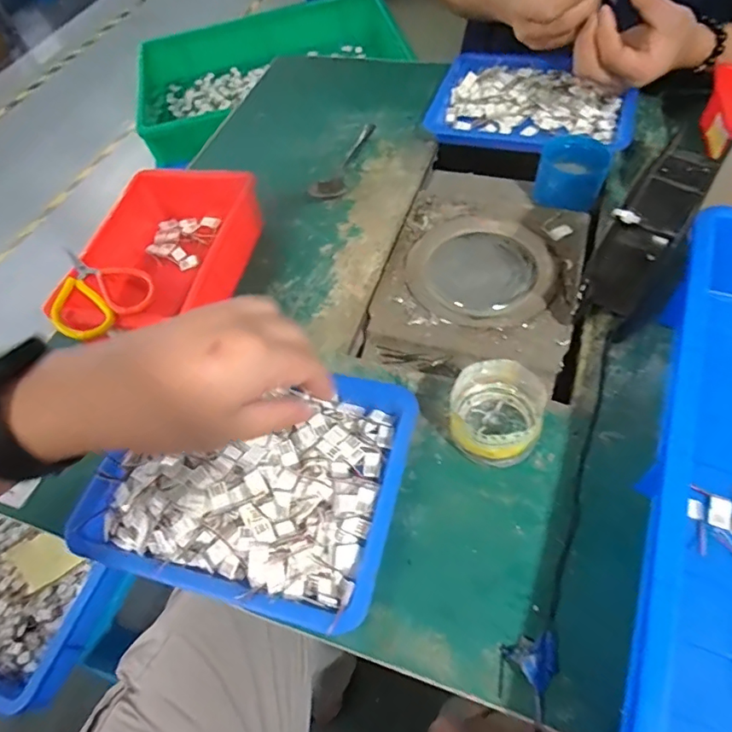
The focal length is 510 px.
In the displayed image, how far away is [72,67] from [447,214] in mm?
2414

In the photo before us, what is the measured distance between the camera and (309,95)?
0.659 metres

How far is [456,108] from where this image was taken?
0.581 m

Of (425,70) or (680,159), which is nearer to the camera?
(680,159)

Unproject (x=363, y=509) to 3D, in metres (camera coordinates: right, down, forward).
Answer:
(-0.001, 0.098, 0.347)

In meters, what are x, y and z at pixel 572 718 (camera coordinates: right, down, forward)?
(0.116, 0.198, 0.286)

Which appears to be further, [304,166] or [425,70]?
[425,70]

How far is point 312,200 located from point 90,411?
38.1cm

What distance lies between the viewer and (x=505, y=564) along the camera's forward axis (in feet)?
1.087

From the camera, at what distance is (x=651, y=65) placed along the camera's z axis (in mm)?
457

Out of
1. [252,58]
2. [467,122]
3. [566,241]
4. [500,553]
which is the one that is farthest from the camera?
[252,58]

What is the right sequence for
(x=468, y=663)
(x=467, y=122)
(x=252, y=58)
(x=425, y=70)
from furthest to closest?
(x=252, y=58), (x=425, y=70), (x=467, y=122), (x=468, y=663)

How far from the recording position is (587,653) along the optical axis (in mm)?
300

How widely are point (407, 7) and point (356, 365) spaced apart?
2.392 m

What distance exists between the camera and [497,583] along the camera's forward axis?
0.326 m

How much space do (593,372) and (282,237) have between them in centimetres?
32.3

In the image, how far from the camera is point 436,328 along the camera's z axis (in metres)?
0.444

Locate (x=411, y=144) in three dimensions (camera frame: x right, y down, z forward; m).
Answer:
(0.052, -0.251, 0.577)

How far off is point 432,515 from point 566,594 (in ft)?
0.314

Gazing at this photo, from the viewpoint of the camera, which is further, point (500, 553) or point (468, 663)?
point (500, 553)

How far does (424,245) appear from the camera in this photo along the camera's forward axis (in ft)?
1.618

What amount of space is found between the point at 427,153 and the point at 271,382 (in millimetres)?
403

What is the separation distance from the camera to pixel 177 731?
1.494ft
